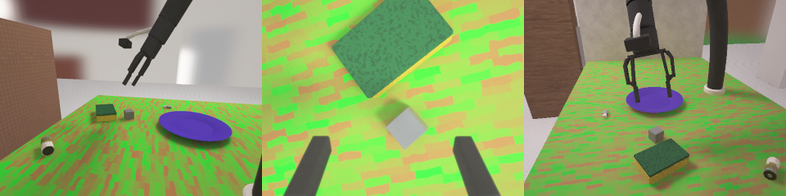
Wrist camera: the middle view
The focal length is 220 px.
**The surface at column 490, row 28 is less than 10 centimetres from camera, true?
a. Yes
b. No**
b

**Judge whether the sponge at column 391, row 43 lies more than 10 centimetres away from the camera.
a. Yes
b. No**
a

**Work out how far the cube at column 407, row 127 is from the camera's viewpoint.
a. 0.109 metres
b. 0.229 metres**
b

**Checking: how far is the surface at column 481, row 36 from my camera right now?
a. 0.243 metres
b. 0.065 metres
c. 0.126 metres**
a

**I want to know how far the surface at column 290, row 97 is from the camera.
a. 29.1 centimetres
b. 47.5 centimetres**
a

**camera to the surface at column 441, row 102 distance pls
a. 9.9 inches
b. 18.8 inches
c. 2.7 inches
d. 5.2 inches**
a

